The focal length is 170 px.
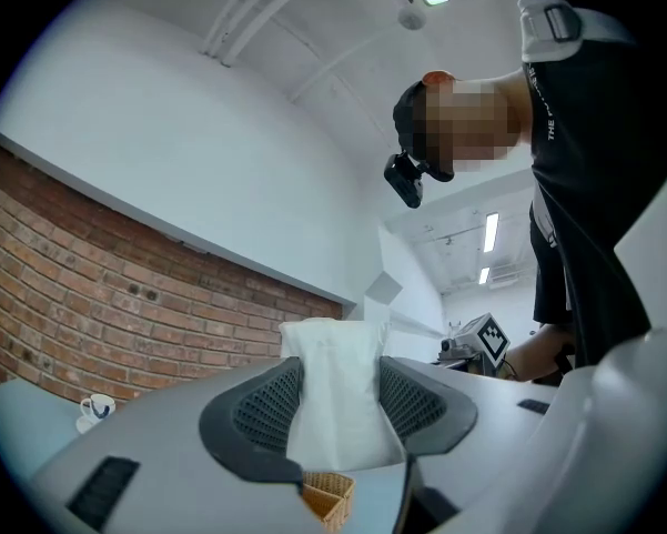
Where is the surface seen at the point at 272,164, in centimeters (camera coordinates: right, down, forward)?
(-35.5, -59.9, 87.5)

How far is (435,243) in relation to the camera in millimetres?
2995

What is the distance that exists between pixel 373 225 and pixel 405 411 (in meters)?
1.326

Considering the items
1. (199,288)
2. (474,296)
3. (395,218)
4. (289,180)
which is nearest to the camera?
(199,288)

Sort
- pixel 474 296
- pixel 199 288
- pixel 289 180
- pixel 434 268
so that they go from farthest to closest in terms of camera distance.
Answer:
1. pixel 474 296
2. pixel 434 268
3. pixel 289 180
4. pixel 199 288

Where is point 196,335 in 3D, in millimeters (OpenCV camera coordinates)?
(-518, 253, 503)

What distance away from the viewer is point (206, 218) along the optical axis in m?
0.539

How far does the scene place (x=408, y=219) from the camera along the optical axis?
54.62 inches

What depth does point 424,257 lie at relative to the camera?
343.9cm

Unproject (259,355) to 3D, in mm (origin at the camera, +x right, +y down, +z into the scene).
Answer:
(-340, 400, 668)

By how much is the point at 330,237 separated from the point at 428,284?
3423mm

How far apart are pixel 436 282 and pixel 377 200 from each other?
165.44 inches

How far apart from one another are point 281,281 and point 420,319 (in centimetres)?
221.5

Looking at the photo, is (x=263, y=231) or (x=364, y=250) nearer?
(x=263, y=231)

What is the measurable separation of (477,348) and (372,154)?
7.116ft

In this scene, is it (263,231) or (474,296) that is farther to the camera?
(474,296)

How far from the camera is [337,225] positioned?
4.052 feet

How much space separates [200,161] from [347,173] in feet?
4.799

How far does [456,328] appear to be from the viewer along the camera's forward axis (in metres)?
4.382

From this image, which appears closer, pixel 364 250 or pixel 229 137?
pixel 229 137

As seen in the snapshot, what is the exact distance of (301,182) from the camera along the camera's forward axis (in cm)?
103.9

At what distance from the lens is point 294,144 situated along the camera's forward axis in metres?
1.100

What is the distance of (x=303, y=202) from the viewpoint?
100.3 cm
